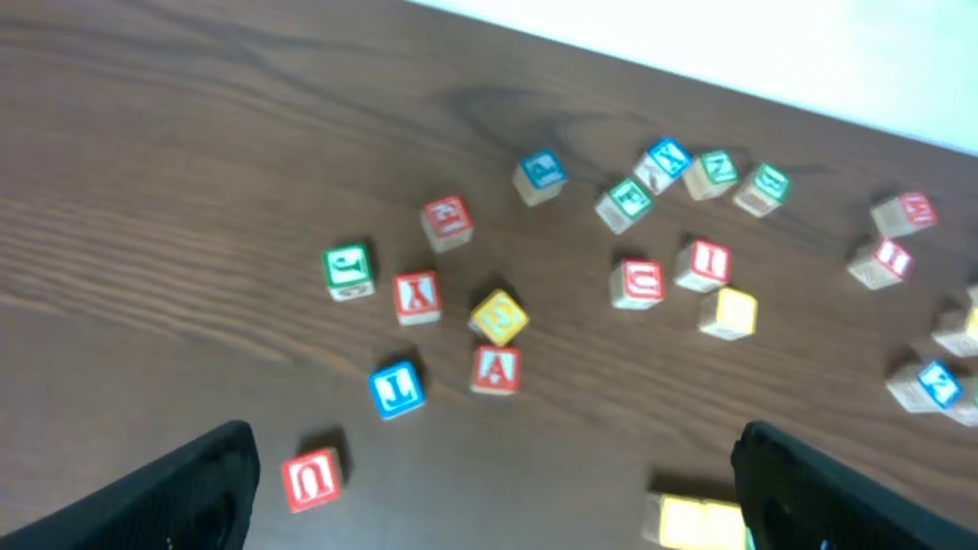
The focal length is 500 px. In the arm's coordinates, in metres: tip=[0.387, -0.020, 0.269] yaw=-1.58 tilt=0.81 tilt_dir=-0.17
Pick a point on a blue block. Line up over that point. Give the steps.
Blue block: at (395, 384)
Spot straight below the gripper: (425, 450)
Gap right in the image ~ -0.023 m
Gap up in the image ~ 0.042 m
Image right, in the arm's axes = (cos(yaw), sin(yaw)) = (cos(-1.58), sin(-1.58)) = (-0.009, -1.000)
Image up, in the arm's axes = (-sin(yaw), cos(yaw)) = (1.000, -0.009)
Move = gap right * image right + gap up * image up = -0.023 * (-0.009, -1.000) + 0.042 * (1.000, -0.009) = (0.042, 0.023) m
Target = tip + move = (0.387, -0.020) + (0.042, 0.023) = (0.429, 0.003) m
Length of the move = sqrt(0.042**2 + 0.023**2) = 0.048 m
Lined up before moving (within 0.02 m)? 0.048 >= 0.02, so no
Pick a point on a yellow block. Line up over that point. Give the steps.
Yellow block: at (500, 320)
Spot straight below the gripper: (425, 450)
Gap right in the image ~ 0.048 m
Gap up in the image ~ 0.089 m
Image right, in the arm's axes = (cos(yaw), sin(yaw)) = (cos(-1.58), sin(-1.58)) = (-0.009, -1.000)
Image up, in the arm's axes = (-sin(yaw), cos(yaw)) = (1.000, -0.009)
Move = gap right * image right + gap up * image up = 0.048 * (-0.009, -1.000) + 0.089 * (1.000, -0.009) = (0.089, -0.049) m
Target = tip + move = (0.387, -0.020) + (0.089, -0.049) = (0.476, -0.069) m
Length of the move = sqrt(0.089**2 + (-0.049)**2) = 0.102 m
Lined up before moving (within 0.02 m)? 0.102 >= 0.02, so no
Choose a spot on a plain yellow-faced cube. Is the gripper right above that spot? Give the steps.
Plain yellow-faced cube: at (728, 313)
Spot straight below the gripper: (425, 450)
Gap right in the image ~ 0.228 m
Gap up in the image ~ 0.101 m
Image right, in the arm's axes = (cos(yaw), sin(yaw)) = (cos(-1.58), sin(-1.58)) = (-0.009, -1.000)
Image up, in the arm's axes = (-sin(yaw), cos(yaw)) = (1.000, -0.009)
Move = gap right * image right + gap up * image up = 0.228 * (-0.009, -1.000) + 0.101 * (1.000, -0.009) = (0.099, -0.229) m
Target = tip + move = (0.387, -0.020) + (0.099, -0.229) = (0.486, -0.249) m
Length of the move = sqrt(0.099**2 + (-0.229)**2) = 0.249 m
Lined up (within 0.02 m)? 0.249 >= 0.02, so no
